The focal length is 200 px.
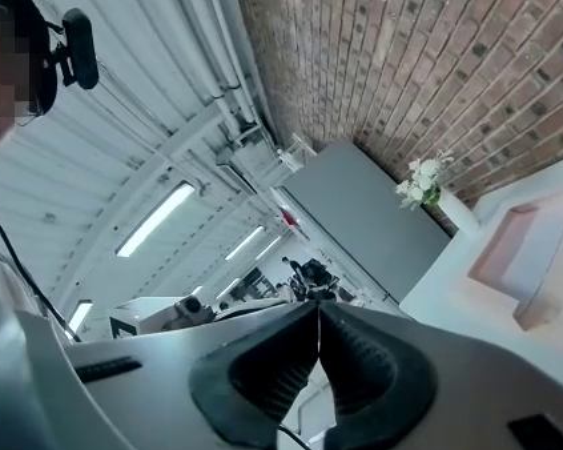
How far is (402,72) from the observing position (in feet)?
1.752

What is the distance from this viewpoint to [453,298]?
398 mm

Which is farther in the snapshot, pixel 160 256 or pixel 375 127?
pixel 160 256

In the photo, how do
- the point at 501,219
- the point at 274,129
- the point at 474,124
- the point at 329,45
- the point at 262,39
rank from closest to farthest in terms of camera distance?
the point at 501,219 → the point at 474,124 → the point at 329,45 → the point at 262,39 → the point at 274,129

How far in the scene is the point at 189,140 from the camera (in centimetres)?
197.0

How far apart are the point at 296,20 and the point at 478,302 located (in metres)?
1.327

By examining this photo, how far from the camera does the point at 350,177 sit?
1047 millimetres

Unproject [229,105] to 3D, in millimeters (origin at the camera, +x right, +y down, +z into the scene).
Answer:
(-545, -1143, 1798)

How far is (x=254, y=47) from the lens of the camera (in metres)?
1.233

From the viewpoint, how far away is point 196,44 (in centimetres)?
104.0

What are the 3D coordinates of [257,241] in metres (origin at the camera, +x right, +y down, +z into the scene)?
(-0.486, 0.336, 4.134)

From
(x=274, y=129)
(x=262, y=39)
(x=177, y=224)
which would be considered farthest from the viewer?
(x=177, y=224)

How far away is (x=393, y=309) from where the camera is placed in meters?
0.905

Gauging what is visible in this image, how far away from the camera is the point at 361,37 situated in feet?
1.809

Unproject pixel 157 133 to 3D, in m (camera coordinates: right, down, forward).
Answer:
(-1.280, -0.877, 1.832)

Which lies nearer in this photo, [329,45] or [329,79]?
[329,45]

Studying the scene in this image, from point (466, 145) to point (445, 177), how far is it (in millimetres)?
238

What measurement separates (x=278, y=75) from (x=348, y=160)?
89.0 cm

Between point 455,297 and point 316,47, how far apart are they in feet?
3.933

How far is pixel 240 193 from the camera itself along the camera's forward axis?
12.394 feet

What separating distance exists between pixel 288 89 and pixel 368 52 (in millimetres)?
906

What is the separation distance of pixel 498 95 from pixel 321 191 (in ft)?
2.870
